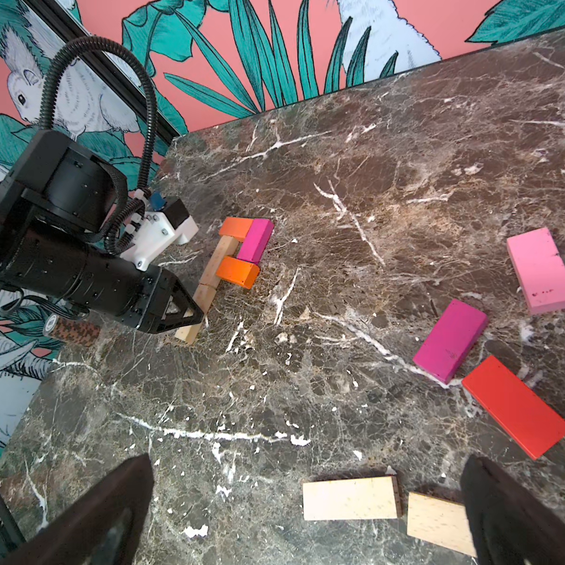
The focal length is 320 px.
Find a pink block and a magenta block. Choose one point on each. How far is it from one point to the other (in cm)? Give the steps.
Pink block: pixel (454, 335), depth ≈ 25.4 cm
Magenta block: pixel (262, 227), depth ≈ 42.8 cm
Difference across the image ≈ 20.9 cm
Depth difference = 42.8 − 25.4 = 17.4 cm
Distance = √(difference across the image² + depth difference²) = √(20.9² + 17.4²) = 27.2 cm
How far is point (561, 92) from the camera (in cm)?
31.0
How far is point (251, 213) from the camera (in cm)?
47.8
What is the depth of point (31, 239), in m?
0.255
